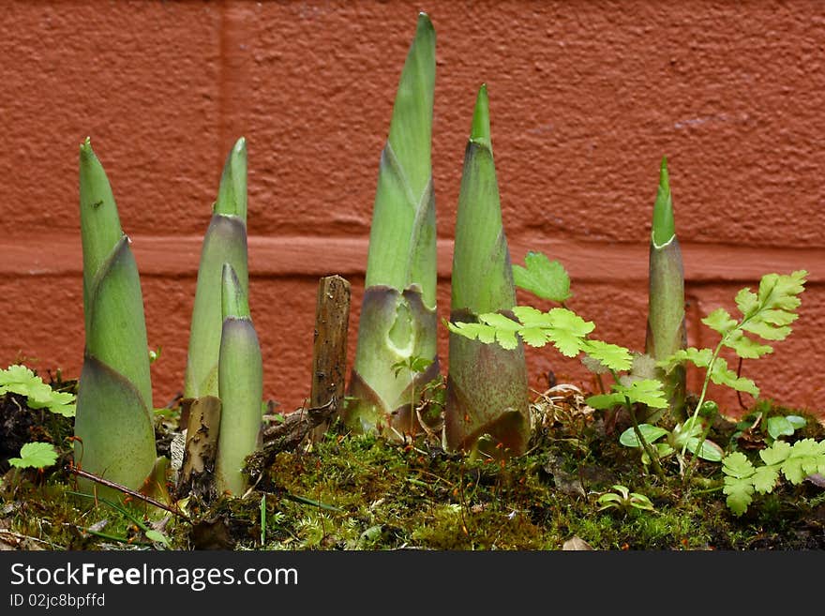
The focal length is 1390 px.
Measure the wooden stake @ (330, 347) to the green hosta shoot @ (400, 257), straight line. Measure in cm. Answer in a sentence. The distance is about 4.0 cm.
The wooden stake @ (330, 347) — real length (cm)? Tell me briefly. Maybe 5.7 cm.
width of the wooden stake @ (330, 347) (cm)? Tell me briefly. The wooden stake @ (330, 347): about 1.1 cm.
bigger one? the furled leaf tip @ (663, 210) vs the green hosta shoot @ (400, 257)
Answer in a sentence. That would be the green hosta shoot.
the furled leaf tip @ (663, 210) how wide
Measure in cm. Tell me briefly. Close to 0.7 cm.
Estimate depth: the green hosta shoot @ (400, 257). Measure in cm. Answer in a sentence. I'd estimate 48.4 cm.
